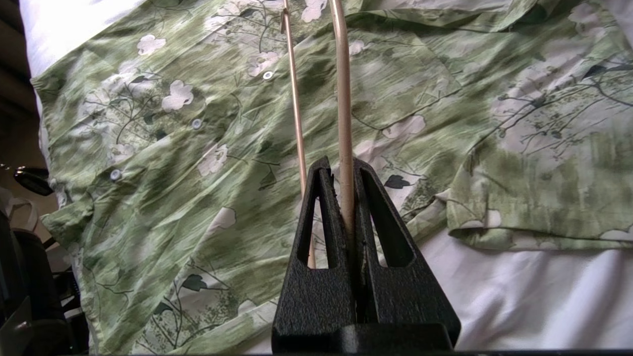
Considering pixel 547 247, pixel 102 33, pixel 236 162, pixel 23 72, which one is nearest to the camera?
pixel 547 247

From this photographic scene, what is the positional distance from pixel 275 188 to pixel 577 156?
0.918 feet

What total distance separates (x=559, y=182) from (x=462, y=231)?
0.308ft

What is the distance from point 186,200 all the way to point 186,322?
0.128 metres

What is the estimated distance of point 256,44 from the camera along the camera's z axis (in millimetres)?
431

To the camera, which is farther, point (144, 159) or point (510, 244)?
point (144, 159)

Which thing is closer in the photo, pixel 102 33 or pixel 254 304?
pixel 254 304

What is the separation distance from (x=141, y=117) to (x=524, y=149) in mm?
439

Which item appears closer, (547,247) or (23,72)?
(547,247)

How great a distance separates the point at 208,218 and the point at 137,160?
0.121 meters

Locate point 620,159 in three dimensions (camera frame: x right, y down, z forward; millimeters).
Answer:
(256, -16, 271)

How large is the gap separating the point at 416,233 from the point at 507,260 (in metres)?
0.075

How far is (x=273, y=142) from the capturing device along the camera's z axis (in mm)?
343

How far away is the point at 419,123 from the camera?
13.17 inches

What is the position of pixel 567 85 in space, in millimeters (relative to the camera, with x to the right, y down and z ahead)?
(237, -88, 305)

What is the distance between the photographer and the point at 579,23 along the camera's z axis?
0.323m

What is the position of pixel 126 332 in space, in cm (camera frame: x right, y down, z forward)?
(-18.8, 15.4, 31.8)

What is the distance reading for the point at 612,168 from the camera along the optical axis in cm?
27.3

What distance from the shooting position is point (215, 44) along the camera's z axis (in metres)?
0.440

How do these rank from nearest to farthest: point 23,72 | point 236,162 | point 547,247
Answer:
point 547,247 → point 236,162 → point 23,72

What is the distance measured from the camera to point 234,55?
0.430m

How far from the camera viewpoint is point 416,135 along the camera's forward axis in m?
0.332

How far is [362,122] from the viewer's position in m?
0.350
